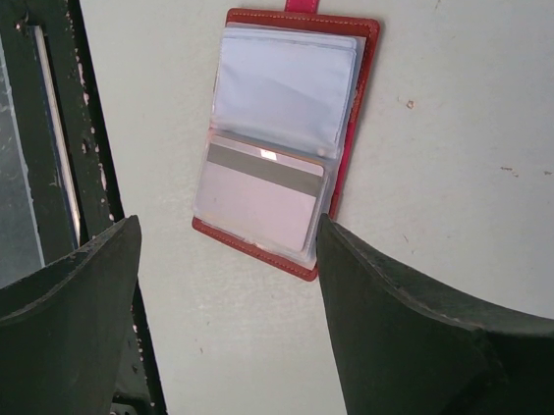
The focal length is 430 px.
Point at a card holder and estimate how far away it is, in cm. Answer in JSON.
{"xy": [275, 160], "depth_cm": 26.7}
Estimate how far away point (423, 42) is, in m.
0.223
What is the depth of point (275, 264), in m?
0.278
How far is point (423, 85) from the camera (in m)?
0.225
